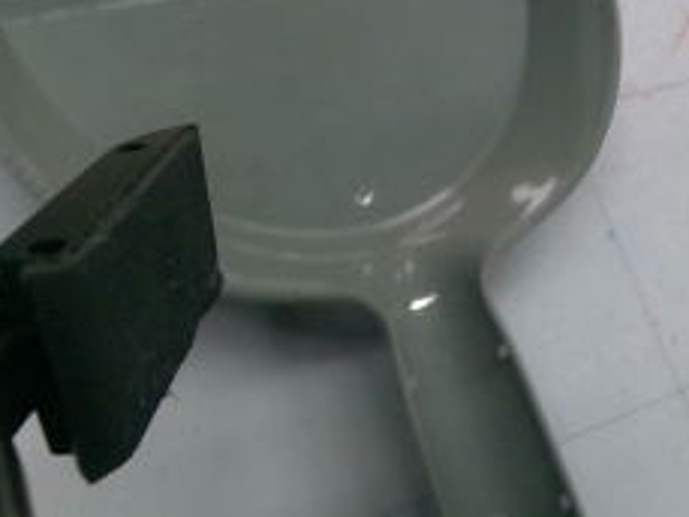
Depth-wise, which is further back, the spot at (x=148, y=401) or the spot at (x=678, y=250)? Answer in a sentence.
Of the spot at (x=148, y=401) and the spot at (x=678, y=250), the more remote from the camera is the spot at (x=678, y=250).
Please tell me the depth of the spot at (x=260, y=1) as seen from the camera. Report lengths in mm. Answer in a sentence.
From where the picture was taken, the spot at (x=260, y=1) is about 197 millimetres away.
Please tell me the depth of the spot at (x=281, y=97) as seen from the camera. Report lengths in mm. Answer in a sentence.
Relative to the camera, the spot at (x=281, y=97) sits at a depth of 190 millimetres.
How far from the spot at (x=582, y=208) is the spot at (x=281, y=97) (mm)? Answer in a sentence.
The distance from the spot at (x=281, y=97) to the spot at (x=582, y=208) is 95 millimetres.
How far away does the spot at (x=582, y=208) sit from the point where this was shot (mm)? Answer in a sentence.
Relative to the camera, the spot at (x=582, y=208) sits at a depth of 188 millimetres.
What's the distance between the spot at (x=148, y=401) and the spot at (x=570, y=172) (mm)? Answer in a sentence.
Measured in 3D, the distance from the spot at (x=148, y=401) to the spot at (x=570, y=172) is 144 millimetres.
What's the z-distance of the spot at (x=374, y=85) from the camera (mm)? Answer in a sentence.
In this image, the depth of the spot at (x=374, y=85) is roughly 194 millimetres.
